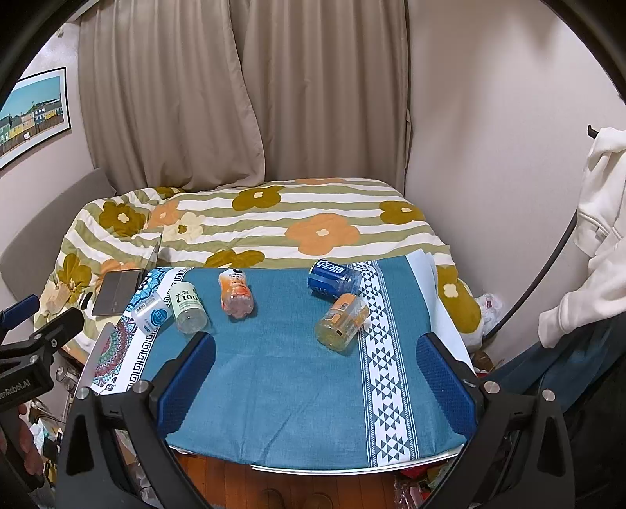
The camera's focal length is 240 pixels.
Query: Give me the depth of the point at <340, 468>.
Result: Seen from the camera, the point at <340, 468> lies at a depth of 9.1in.
Query: What's the camera's distance to the point at <128, 160>?
Result: The range from the camera to the point at <128, 160> is 45.2in.
Query: How far away does the point at <366, 249> sit from the point where this was shot?
Result: The point at <366, 249> lies at roughly 33.9in from the camera.
Query: Work out how far the point at <128, 160> is from the point at <371, 309>.
Result: The distance from the point at <128, 160> to the point at <371, 309> is 68.3in.
